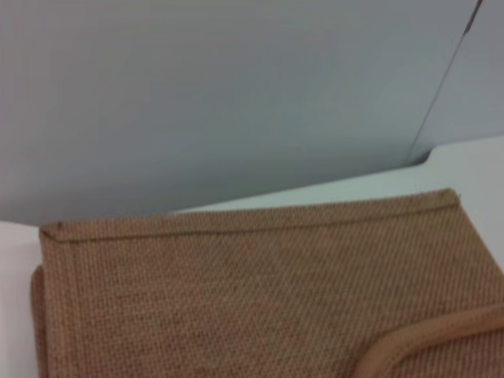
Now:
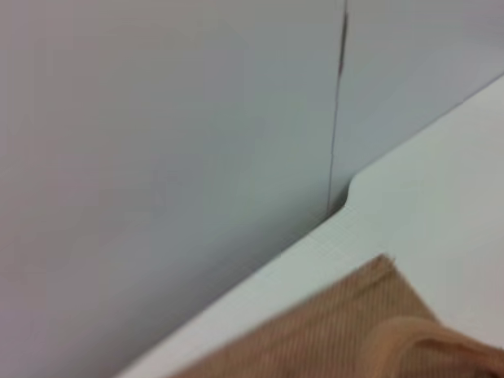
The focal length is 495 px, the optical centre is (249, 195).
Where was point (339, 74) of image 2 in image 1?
[465, 30]
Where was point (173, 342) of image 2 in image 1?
[244, 205]
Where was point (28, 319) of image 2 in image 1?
[131, 127]
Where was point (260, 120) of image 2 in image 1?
[386, 38]
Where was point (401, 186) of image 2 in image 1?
[480, 165]
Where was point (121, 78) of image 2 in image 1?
out of view
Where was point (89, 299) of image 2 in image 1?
[184, 138]
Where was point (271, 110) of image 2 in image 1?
[398, 32]
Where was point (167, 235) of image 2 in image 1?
[267, 112]
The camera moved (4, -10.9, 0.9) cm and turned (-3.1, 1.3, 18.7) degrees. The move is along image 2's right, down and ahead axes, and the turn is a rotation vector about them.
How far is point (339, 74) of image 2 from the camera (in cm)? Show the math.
In image 1: (465, 30)
Lens distortion: small
Corrected for the turn = (465, 30) rotated by (3.1, -1.3, -18.7) degrees = (387, -59)
Parallax in y = -59 - 74 = -133 px
Pixels from centre = -59 - 195 = -254 px
Depth = (focal length × move down - pixels from centre × move ahead) / parallax = (495 × (-10.9) - (-254) × 0.9) / (-133) = (-5395.5 - (-228.6)) / (-133) = -5166.9 / (-133) = 38.8 cm
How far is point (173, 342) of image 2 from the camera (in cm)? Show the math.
In image 1: (244, 205)
Lens distortion: small
Corrected for the turn = (244, 205) rotated by (3.1, -1.3, -18.7) degrees = (232, 182)
Parallax in y = 182 - 342 = -160 px
Pixels from centre = 182 - 195 = -13 px
Depth = (focal length × move down - pixels from centre × move ahead) / parallax = (495 × (-10.9) - (-13) × 0.9) / (-160) = (-5395.5 - (-11.7)) / (-160) = -5383.8 / (-160) = 33.6 cm
